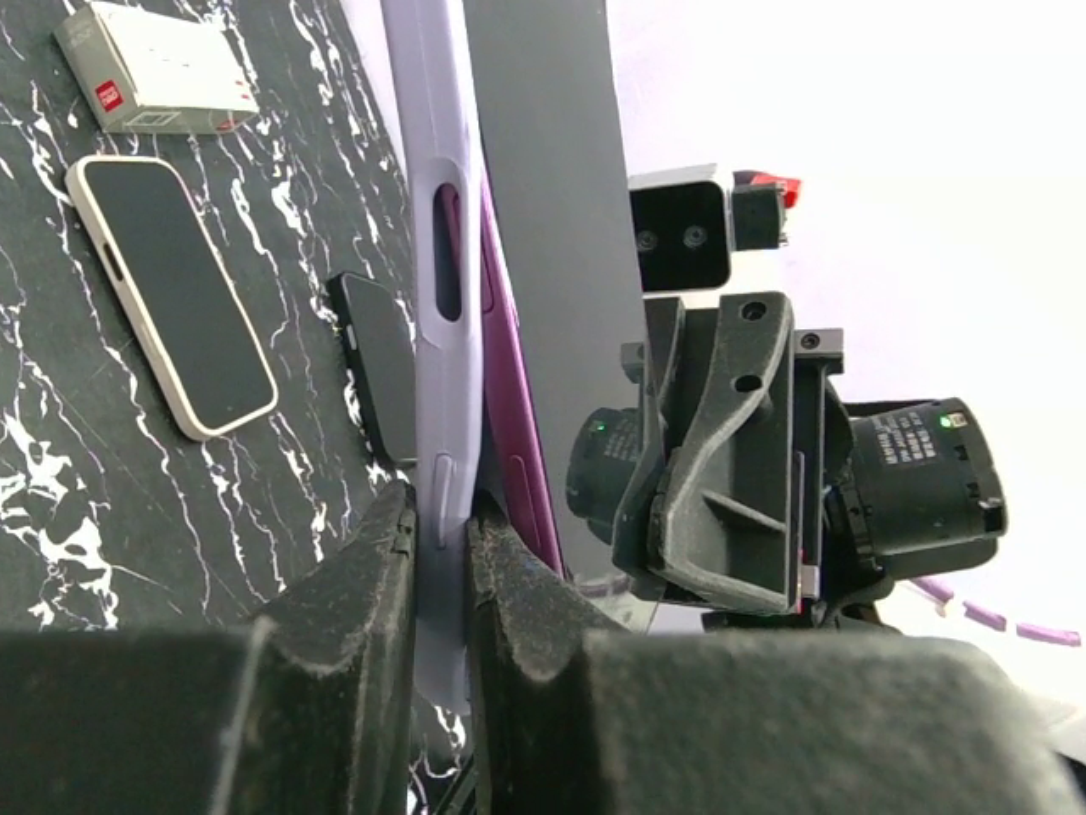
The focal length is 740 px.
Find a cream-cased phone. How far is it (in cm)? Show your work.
Location: (170, 289)
Endpoints: (112, 155), (238, 426)
Size in the image = √((238 - 112)² + (426 - 155)²) = 299 px
Physical size ≈ 15.2 cm
Distance = focal length · physical size / size in the image = 740 · 15.2 / 299 = 37.6 cm
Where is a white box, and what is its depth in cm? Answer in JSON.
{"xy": [153, 68], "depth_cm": 38.8}
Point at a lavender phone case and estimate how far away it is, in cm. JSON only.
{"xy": [445, 255], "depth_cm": 10.1}
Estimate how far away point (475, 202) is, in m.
0.100
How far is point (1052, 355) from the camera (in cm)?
58.8
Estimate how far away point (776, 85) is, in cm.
63.1
